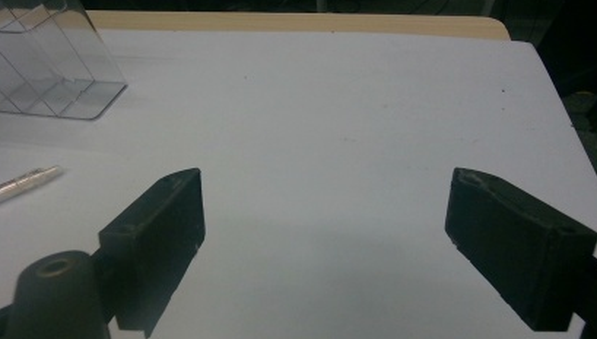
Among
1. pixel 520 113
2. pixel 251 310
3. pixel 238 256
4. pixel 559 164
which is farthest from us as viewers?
pixel 520 113

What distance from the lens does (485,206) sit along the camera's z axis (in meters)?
0.080

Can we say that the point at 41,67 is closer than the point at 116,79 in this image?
Yes

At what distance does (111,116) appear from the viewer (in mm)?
290

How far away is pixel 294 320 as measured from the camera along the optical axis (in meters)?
0.167

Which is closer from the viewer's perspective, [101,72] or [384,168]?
[384,168]

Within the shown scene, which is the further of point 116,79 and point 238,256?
point 116,79

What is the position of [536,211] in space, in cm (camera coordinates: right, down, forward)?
(5.2, 0.9, 7.0)

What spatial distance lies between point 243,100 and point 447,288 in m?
0.218

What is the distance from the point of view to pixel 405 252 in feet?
0.610

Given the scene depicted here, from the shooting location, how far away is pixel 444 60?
0.301m

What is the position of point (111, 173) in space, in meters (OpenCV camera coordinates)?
(-0.146, 0.003, 0.244)

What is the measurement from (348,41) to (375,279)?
255 mm

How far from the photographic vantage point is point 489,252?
3.16 inches

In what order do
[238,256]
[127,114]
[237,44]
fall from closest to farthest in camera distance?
[238,256] < [127,114] < [237,44]

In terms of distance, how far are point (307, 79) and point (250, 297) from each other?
0.666ft

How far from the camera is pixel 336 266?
0.602 feet

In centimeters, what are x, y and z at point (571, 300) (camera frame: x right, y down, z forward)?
(5.6, 2.7, 6.5)

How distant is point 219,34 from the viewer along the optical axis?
0.375m

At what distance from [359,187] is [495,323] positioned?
0.104 meters

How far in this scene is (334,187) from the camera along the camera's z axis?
0.718 ft

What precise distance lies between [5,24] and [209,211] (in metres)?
0.241

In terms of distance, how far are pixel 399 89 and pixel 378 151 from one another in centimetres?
7.7
